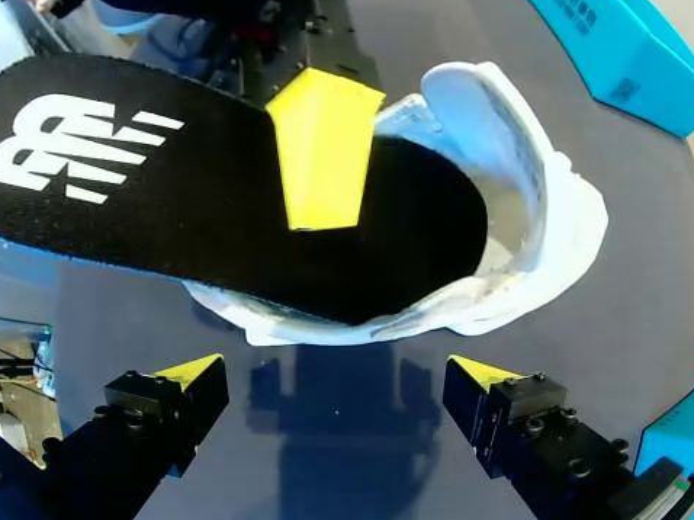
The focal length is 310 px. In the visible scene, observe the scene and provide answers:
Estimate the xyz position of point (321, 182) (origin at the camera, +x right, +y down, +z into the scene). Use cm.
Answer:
(-0.7, -2.1, 8.1)

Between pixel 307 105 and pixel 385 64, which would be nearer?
pixel 307 105

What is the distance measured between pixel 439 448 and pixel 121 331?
10.89 inches

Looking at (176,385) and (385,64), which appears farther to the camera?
(385,64)

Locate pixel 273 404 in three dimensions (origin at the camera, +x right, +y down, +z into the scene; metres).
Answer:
(-0.052, 0.104, 0.198)

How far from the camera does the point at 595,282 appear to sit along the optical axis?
211 mm

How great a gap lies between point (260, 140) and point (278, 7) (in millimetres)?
53

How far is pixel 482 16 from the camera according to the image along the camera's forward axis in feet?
0.947

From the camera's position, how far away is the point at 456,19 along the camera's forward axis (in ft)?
0.932

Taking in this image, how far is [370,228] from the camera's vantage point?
108 millimetres

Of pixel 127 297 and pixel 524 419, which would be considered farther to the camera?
pixel 127 297

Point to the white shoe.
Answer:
(536,228)

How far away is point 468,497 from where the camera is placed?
0.581 feet

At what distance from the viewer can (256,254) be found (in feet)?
0.265

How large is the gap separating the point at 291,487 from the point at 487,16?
0.570m

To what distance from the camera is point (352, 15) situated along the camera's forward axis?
11.17 inches

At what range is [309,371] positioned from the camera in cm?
20.4

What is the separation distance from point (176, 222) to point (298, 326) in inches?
2.89
